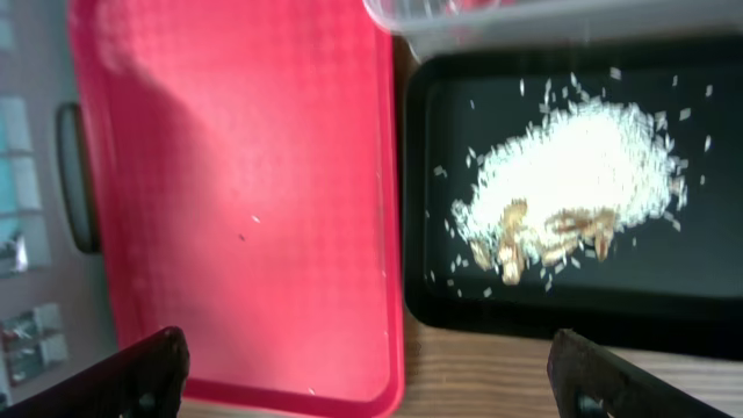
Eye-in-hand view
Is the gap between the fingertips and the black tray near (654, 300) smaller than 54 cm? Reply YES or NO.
YES
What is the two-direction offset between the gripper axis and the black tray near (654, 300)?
right: 19.9 cm / down: 9.6 cm
